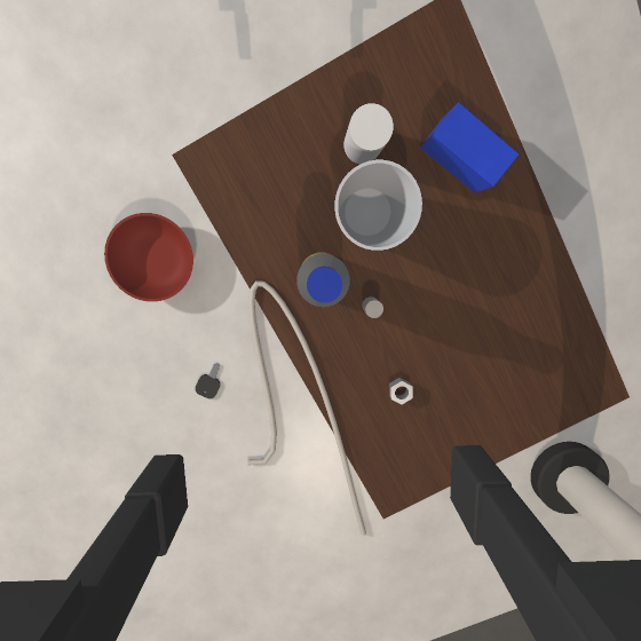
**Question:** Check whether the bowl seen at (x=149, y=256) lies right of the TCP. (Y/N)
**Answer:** N

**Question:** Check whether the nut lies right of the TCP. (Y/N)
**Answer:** Y

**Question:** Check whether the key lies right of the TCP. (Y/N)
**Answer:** N

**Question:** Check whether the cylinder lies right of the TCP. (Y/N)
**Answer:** Y

